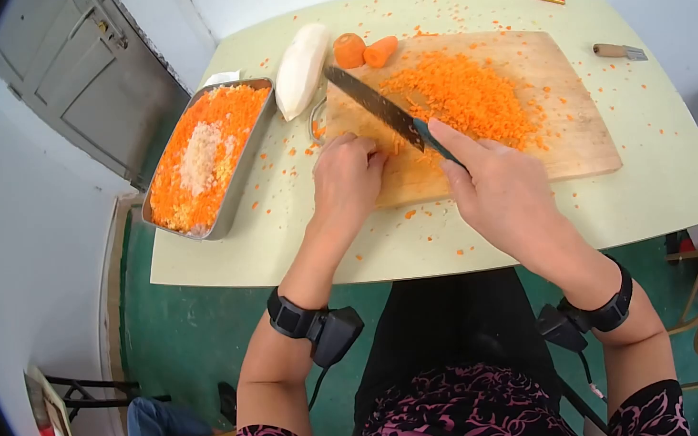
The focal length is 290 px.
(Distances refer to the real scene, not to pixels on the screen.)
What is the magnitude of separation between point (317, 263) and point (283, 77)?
274 millimetres

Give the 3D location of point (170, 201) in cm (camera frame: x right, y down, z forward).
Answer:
(-26.6, -2.2, 37.4)

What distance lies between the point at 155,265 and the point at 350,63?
44.3 centimetres

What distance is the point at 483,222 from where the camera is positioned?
18.9 cm

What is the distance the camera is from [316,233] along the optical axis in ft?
0.920

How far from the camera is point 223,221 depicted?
349 millimetres

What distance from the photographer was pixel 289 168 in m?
0.387

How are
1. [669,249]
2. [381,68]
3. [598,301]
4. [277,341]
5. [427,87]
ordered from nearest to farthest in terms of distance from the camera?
[598,301], [277,341], [427,87], [381,68], [669,249]

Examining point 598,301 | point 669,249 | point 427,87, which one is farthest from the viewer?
point 669,249

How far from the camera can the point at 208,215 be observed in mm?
348

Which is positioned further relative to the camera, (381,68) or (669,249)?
(669,249)

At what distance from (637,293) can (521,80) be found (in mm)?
311

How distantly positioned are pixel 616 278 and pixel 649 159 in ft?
0.826

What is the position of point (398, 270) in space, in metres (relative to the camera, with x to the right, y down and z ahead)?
(0.052, 0.056, 0.305)

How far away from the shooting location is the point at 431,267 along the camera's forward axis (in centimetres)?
29.8

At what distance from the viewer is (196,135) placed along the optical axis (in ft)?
1.302

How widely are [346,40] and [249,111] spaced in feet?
0.567

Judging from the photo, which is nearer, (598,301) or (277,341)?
(598,301)

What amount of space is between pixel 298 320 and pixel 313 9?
61.8 cm

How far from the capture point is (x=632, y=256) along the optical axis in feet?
2.563

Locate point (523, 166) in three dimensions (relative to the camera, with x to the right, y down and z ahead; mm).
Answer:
(119, -36, 174)

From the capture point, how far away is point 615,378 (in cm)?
17.1

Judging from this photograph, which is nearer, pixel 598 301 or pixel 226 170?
pixel 598 301
